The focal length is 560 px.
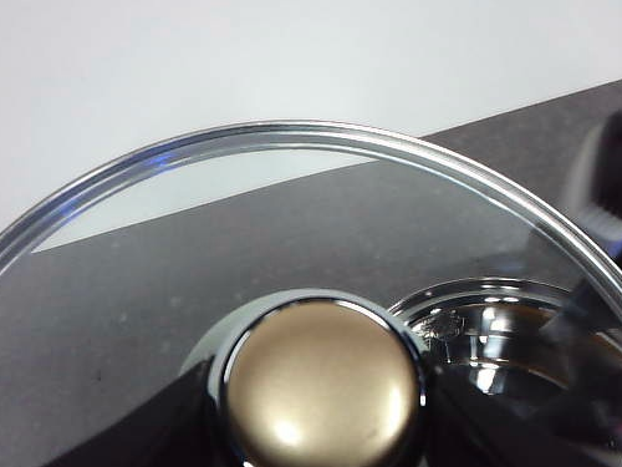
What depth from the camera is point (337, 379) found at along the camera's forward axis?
0.099 m

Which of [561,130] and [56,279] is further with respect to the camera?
[561,130]

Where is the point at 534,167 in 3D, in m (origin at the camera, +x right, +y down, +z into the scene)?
(0.325, -0.096, 0.824)

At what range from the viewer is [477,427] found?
93mm

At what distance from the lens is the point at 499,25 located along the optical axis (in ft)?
2.819

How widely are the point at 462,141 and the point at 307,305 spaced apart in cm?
85.3

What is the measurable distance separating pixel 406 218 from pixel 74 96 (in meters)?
0.466

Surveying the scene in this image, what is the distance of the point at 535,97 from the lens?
0.954m

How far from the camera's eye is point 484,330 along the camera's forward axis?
0.457 metres

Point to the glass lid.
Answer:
(161,270)

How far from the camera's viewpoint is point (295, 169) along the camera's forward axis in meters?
0.886

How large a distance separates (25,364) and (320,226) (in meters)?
0.404

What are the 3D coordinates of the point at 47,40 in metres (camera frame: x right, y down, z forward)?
(-0.322, -0.236, 0.712)

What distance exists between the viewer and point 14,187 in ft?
2.587

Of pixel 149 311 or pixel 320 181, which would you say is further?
pixel 320 181

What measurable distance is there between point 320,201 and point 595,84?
533mm

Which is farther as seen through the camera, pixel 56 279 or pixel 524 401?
pixel 56 279

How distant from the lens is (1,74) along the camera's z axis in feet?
2.352
